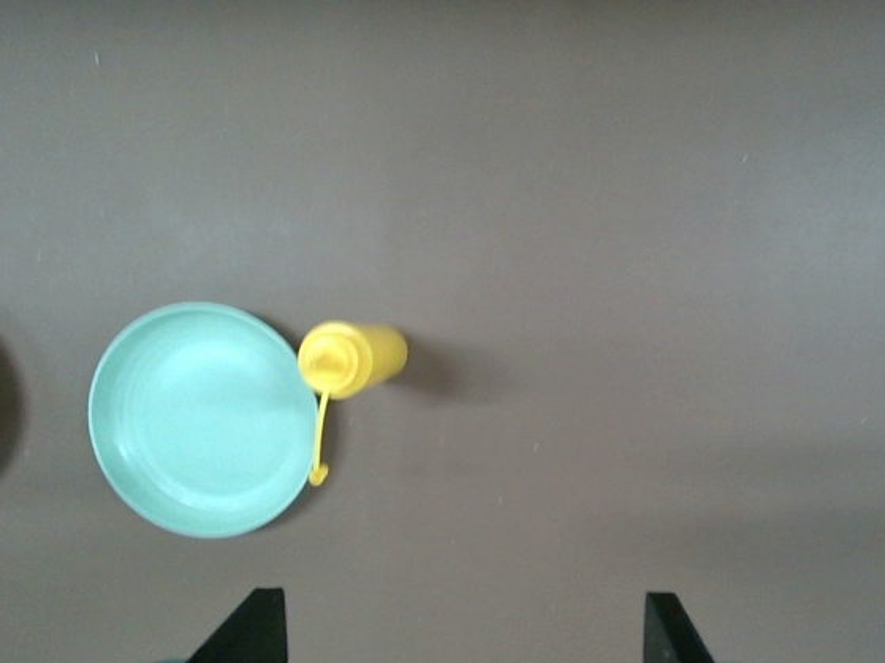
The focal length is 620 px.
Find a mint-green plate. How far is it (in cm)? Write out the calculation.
Position in the image: (201, 407)
Edge pixels: (192, 534), (210, 304)
Size in the image = sqrt((210 - 192)^2 + (534 - 304)^2) = 231 px
Physical size: about 20.0 cm
Distance from the camera = focal length * physical size / size in the image = 620 * 20.0 / 231 = 53.7 cm
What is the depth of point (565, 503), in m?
0.538
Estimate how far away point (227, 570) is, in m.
0.557
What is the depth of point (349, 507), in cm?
54.5
